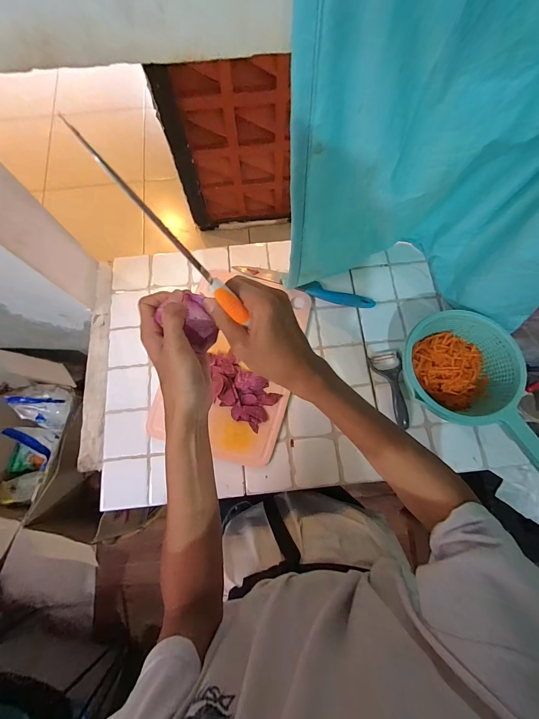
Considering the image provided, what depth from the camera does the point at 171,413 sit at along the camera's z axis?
0.968 ft

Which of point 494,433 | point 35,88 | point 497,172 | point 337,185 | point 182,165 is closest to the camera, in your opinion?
point 337,185

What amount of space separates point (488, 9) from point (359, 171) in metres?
0.14

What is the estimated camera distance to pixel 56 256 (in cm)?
53.1

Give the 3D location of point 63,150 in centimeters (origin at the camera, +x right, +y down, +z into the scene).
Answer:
(-139.9, -141.6, 204.8)

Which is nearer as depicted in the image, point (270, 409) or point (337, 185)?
point (337, 185)

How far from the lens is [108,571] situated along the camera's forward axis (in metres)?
1.31

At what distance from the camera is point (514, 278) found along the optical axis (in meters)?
0.45

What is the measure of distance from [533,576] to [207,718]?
0.29 meters

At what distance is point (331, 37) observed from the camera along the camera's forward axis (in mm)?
222

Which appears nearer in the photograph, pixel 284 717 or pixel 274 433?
pixel 284 717

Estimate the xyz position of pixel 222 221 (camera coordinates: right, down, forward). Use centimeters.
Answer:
(-26.6, -77.5, 169.3)

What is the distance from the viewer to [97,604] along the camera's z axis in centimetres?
125.8

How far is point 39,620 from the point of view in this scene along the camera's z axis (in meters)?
1.21

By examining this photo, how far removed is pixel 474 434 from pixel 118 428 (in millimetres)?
648

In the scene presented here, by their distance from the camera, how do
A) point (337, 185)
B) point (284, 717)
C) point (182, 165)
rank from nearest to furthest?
point (284, 717) < point (337, 185) < point (182, 165)

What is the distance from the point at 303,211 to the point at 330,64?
0.499ft

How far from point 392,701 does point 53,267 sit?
699 mm

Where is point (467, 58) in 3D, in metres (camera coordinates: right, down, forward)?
(0.162, -0.246, 0.247)

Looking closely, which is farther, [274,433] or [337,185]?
[274,433]

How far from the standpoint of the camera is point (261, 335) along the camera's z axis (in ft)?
0.89

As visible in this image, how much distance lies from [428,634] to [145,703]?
245 millimetres

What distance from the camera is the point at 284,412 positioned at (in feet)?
1.81
